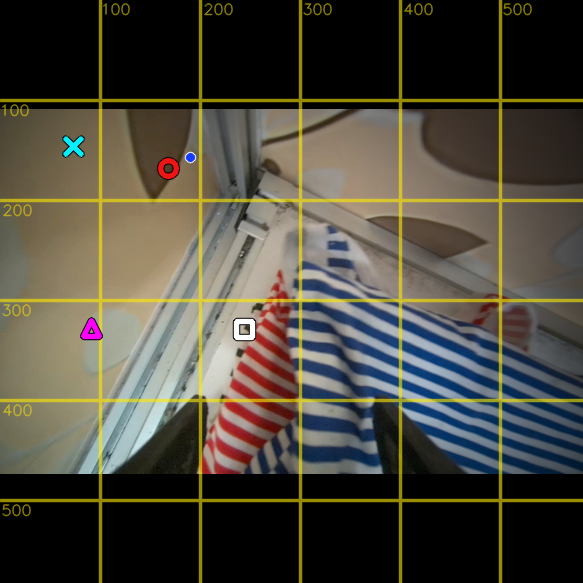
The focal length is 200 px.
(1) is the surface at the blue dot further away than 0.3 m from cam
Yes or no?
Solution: no
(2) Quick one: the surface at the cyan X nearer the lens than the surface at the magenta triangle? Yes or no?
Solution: yes
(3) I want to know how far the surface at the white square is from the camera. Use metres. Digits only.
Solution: 0.151
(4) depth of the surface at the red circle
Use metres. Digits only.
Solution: 0.147
